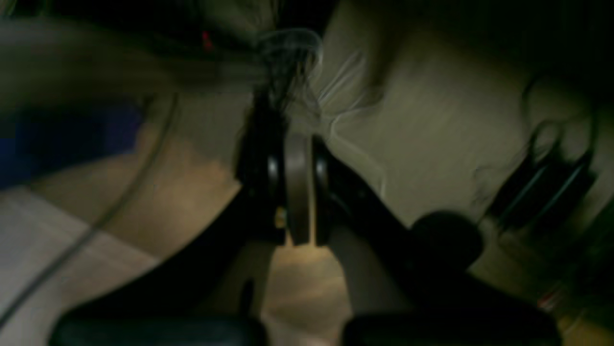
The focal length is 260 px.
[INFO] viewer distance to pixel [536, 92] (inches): 12
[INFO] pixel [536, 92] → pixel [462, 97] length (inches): 3
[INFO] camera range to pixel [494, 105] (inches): 12
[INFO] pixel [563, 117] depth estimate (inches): 12
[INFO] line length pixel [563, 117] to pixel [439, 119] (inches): 5
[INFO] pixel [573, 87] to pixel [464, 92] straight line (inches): 5
